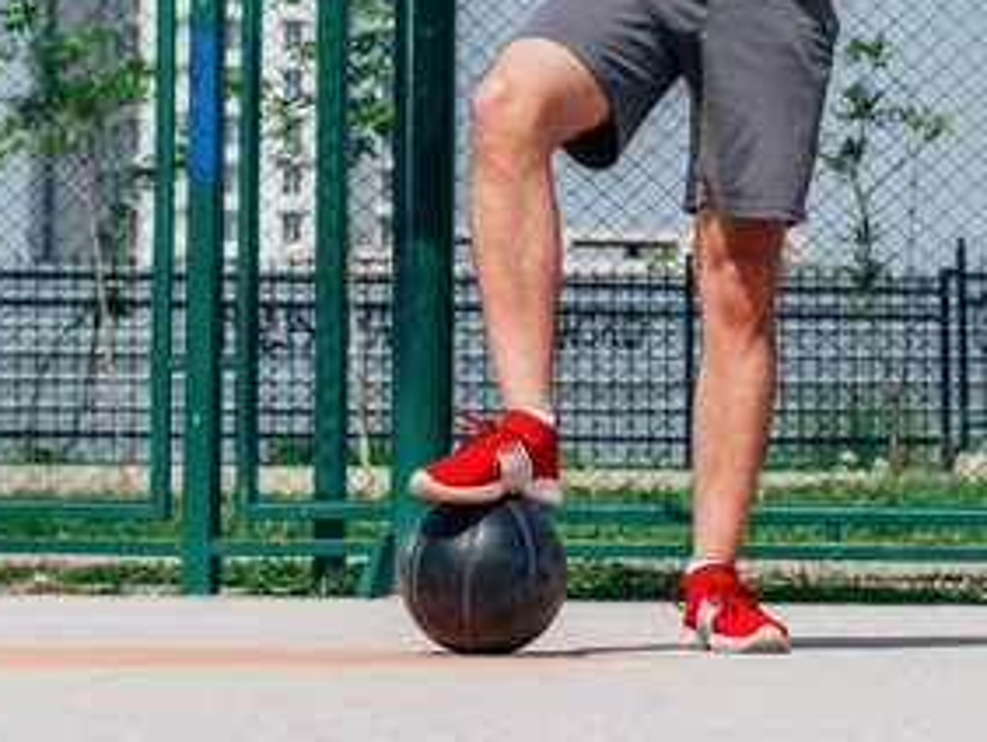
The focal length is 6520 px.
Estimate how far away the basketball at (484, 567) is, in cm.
892.2
